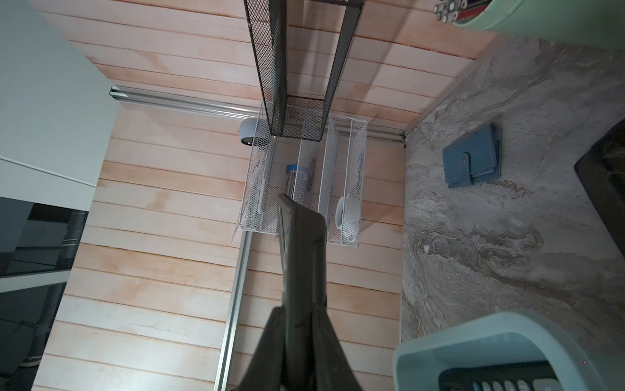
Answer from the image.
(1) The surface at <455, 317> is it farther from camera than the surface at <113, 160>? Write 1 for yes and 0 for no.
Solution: 0
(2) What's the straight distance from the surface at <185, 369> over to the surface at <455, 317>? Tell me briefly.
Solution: Around 25.5 in.
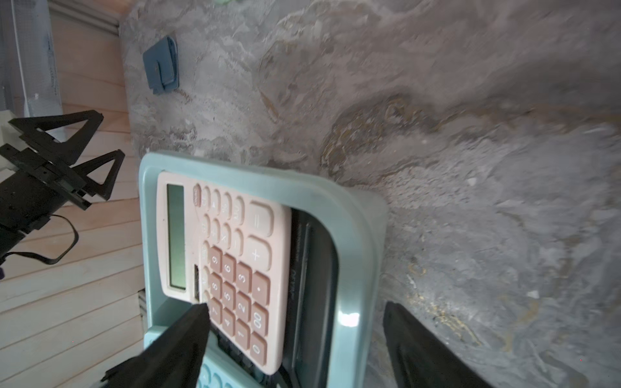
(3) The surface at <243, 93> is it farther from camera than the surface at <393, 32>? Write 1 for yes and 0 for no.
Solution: 1
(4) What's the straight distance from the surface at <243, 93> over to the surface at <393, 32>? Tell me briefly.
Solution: Around 8.1 in.
